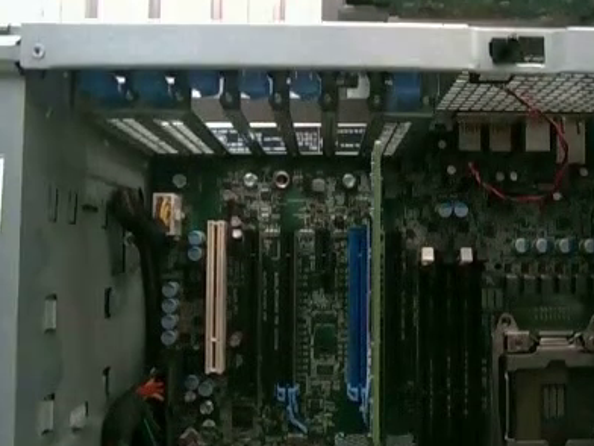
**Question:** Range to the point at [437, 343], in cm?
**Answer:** I'd estimate 34.3 centimetres.

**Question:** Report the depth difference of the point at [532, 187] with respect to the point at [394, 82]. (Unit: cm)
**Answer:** Around 11.1 centimetres, I think.

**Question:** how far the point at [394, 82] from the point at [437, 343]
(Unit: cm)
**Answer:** Straight line: 17.0 centimetres.

